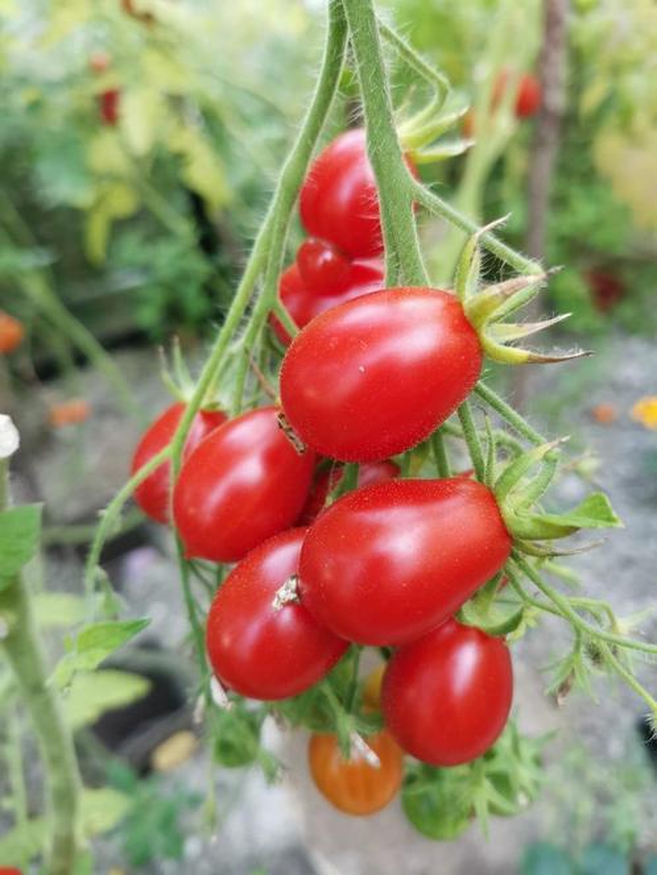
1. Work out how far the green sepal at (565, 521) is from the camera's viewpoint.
About 23.8 centimetres.
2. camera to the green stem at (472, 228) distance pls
Looks like 26.1 centimetres.
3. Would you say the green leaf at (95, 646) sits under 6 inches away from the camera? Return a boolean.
False
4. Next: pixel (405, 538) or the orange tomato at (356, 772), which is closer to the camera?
That would be pixel (405, 538).
